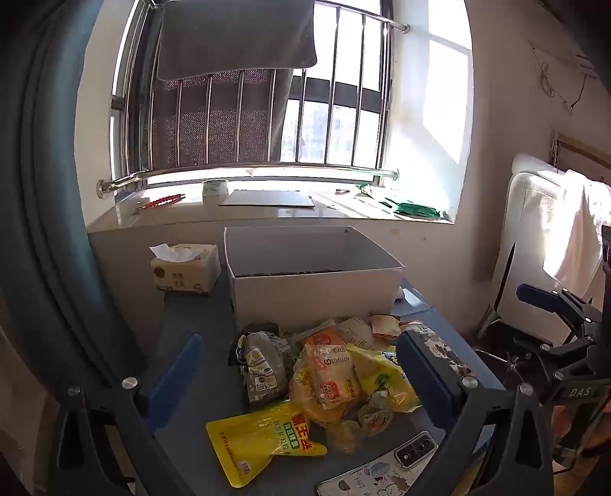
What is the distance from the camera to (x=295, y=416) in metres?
0.228

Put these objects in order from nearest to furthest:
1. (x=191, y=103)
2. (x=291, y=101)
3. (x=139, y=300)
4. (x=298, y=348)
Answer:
1. (x=298, y=348)
2. (x=139, y=300)
3. (x=191, y=103)
4. (x=291, y=101)

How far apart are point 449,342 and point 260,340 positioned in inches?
13.98

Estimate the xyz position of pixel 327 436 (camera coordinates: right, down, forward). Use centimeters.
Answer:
(3.0, 20.6, 22.0)

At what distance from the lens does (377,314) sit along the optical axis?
15.61 inches

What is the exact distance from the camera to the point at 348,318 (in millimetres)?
389

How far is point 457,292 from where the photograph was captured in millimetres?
905

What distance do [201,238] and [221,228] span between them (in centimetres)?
5.9

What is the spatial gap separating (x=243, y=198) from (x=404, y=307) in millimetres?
560

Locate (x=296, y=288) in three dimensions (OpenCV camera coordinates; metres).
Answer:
(-0.007, 0.039, 0.342)

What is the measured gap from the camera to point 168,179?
0.913m

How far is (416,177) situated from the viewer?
2.924 ft

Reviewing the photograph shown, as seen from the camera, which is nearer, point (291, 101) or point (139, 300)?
point (139, 300)

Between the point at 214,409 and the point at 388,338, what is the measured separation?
26.8 cm

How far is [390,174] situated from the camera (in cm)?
102.0

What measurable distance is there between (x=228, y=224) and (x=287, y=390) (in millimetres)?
419

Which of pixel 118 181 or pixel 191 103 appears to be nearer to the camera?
pixel 118 181

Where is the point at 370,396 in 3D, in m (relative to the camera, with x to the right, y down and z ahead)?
(0.077, 0.152, 0.224)

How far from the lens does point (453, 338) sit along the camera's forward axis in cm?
37.5

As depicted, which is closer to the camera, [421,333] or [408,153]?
[421,333]

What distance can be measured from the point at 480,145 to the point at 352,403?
88.2cm

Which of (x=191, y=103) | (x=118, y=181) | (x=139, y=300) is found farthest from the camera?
(x=191, y=103)

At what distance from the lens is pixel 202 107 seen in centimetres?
72.7
